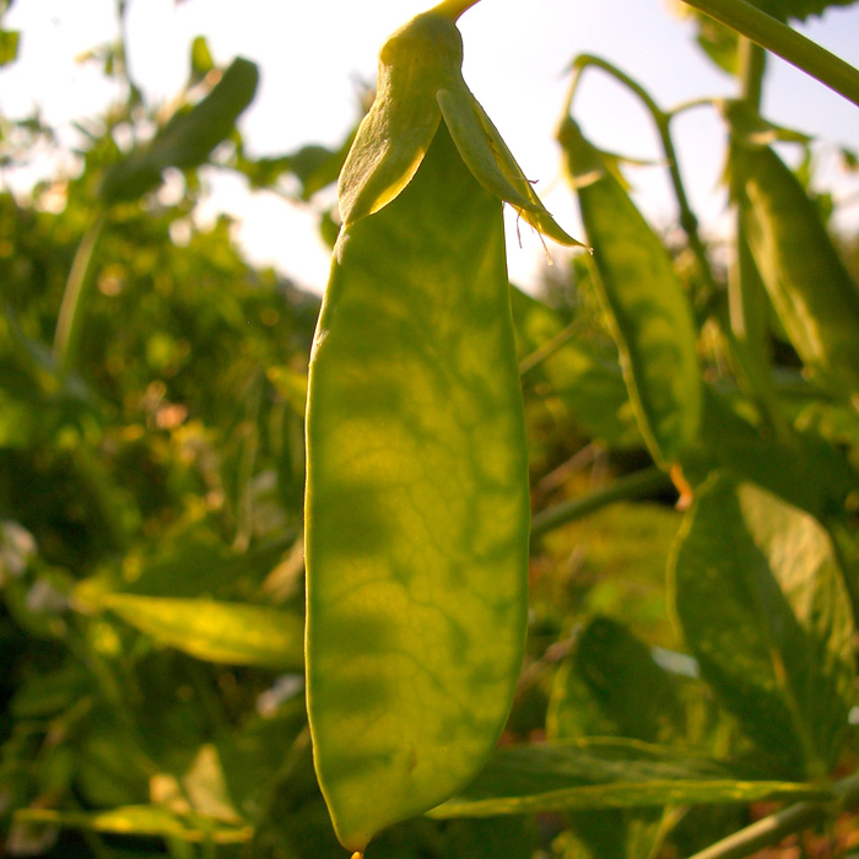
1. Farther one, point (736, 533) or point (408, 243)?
Point (736, 533) is farther.
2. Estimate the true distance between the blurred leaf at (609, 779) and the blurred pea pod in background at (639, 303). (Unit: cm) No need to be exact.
Roughly 7 cm in a straight line.
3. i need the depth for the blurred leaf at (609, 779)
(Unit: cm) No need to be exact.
Close to 18 cm.
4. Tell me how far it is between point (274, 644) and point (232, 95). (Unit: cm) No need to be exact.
My estimate is 12 cm.
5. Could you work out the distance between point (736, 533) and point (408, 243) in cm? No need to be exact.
Straight line: 8 cm.
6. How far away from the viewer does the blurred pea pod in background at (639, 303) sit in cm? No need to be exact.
It's roughly 21 cm from the lens.
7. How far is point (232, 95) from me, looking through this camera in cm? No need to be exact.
Depth: 27 cm.
